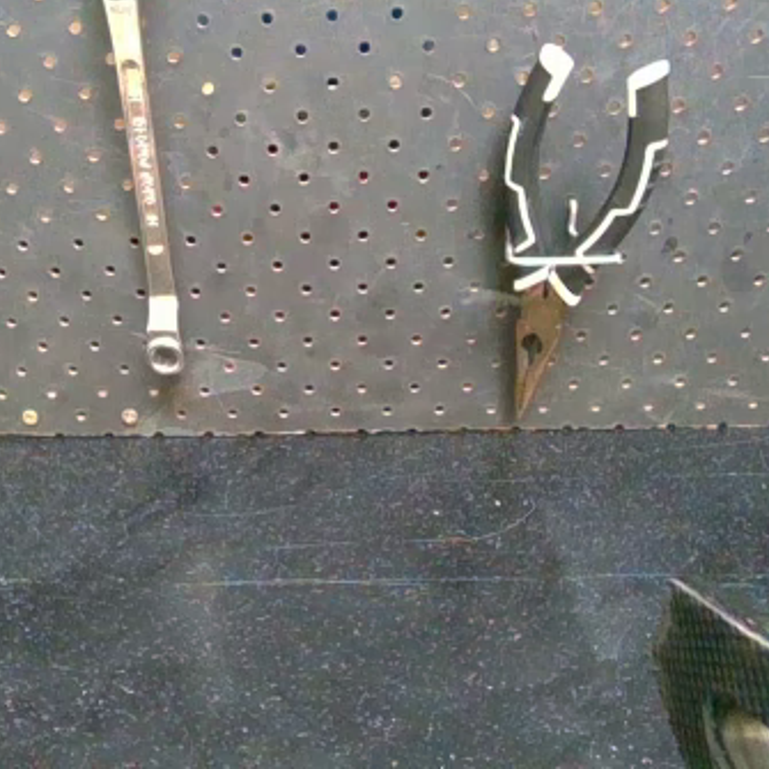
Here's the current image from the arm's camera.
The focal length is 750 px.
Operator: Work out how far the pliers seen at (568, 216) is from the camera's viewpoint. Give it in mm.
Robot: 326 millimeters.
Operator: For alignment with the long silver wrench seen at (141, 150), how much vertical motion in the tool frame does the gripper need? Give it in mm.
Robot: 14 millimeters up.
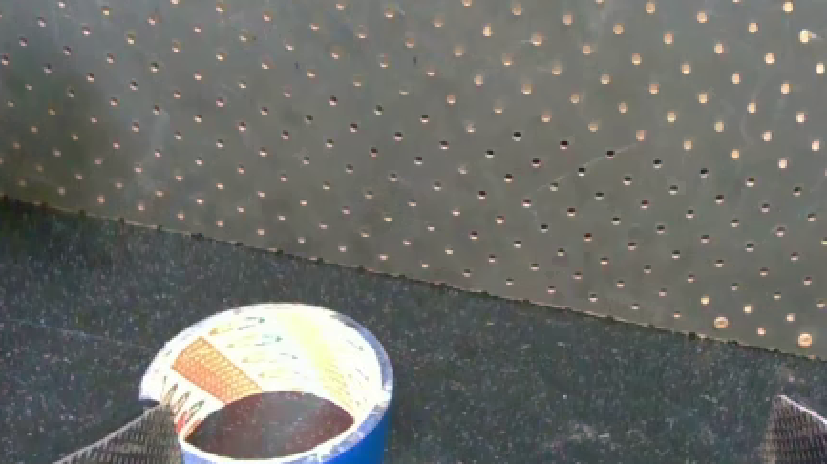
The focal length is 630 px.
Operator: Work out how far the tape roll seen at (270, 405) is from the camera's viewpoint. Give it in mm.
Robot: 288 millimeters.
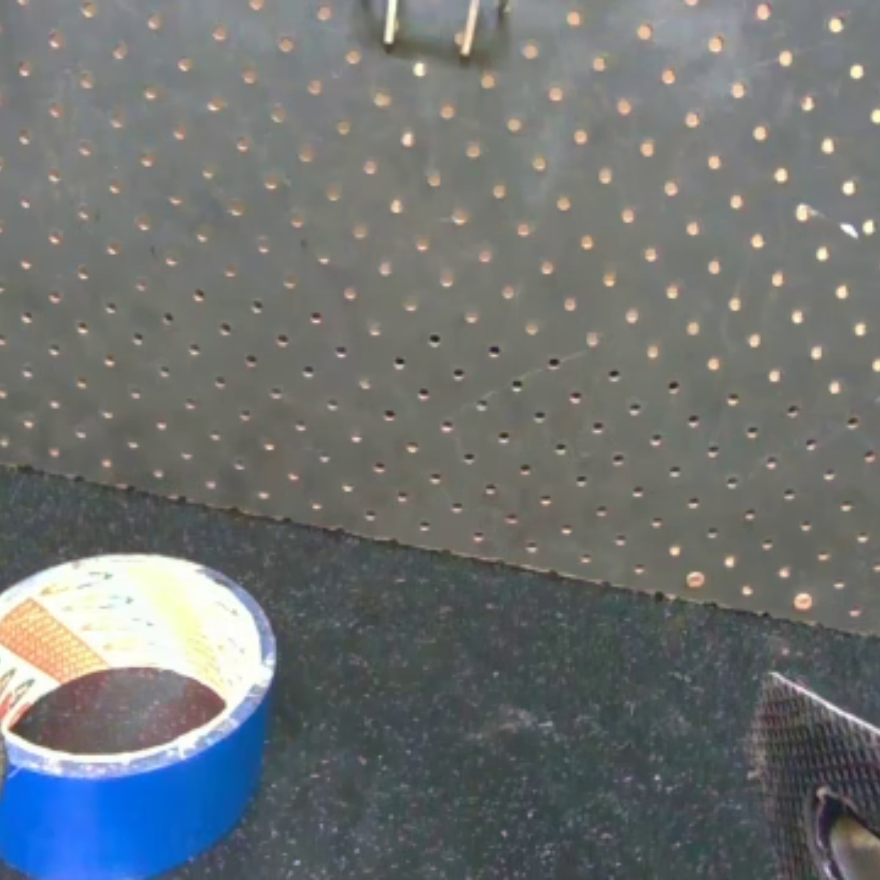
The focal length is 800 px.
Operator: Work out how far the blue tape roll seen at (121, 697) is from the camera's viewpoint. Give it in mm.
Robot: 284 millimeters.
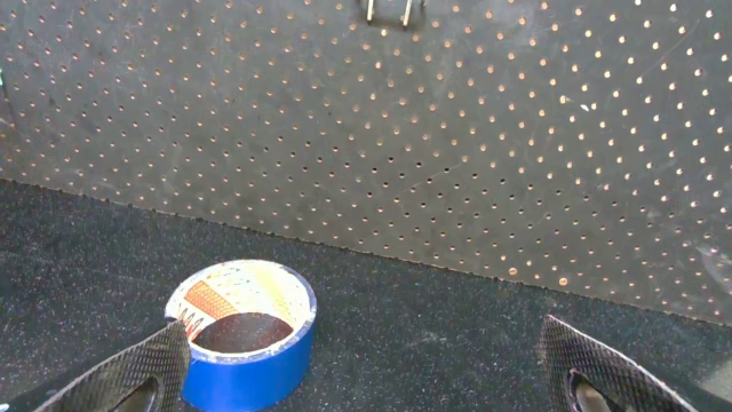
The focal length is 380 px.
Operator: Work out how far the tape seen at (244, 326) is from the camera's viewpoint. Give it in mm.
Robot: 284 millimeters.
